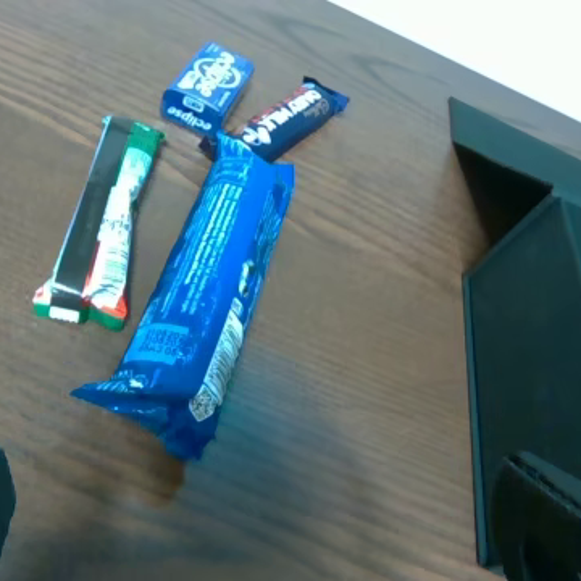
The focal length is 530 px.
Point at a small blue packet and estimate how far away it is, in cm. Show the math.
Location: (199, 99)
Opposite edges: (181, 74), (232, 103)
Span in pixels = sqrt((232 - 181)^2 + (103 - 74)^2) = 59 px
True span: about 3.7 cm
Depth = focal length * true span / span in pixels = 530 * 3.7 / 59 = 33.2 cm
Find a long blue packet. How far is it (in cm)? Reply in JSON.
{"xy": [167, 386], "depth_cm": 18.4}
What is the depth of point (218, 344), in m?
0.201
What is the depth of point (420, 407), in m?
0.270
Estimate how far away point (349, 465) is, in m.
0.236
